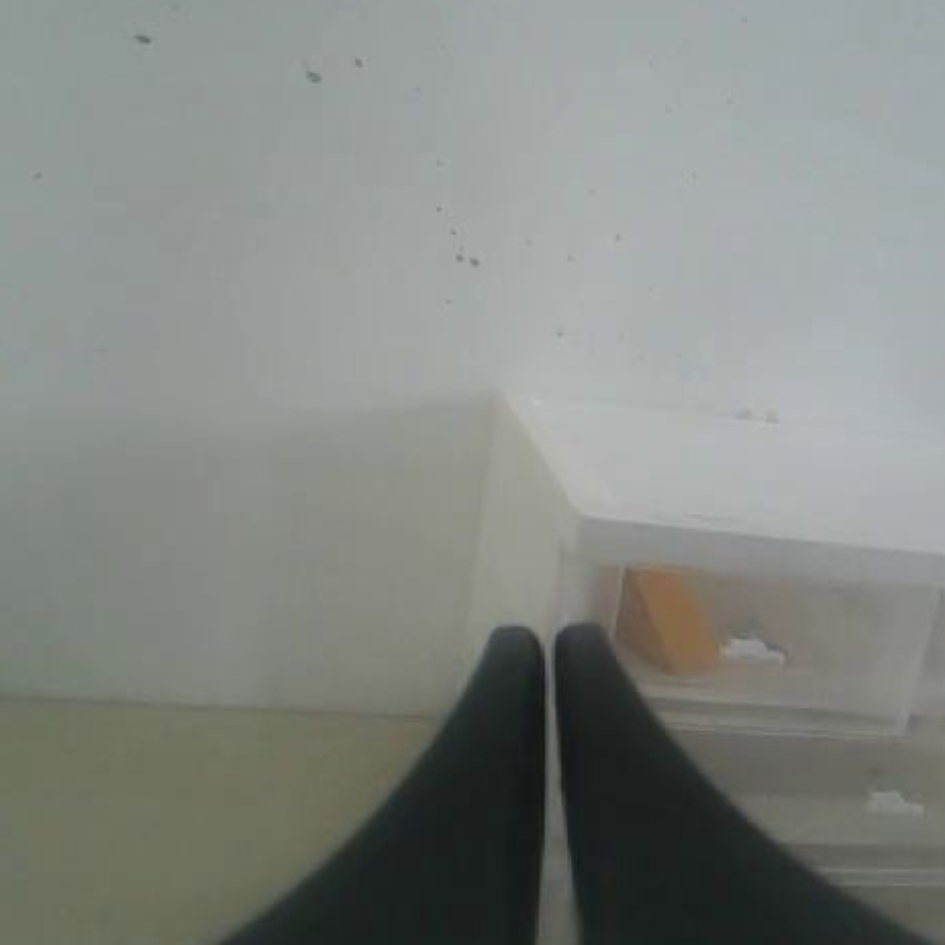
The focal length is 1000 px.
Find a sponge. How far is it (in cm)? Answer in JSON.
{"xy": [666, 619], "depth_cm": 47.7}
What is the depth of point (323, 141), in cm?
60.6
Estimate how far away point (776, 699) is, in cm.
47.6
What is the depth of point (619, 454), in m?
0.549
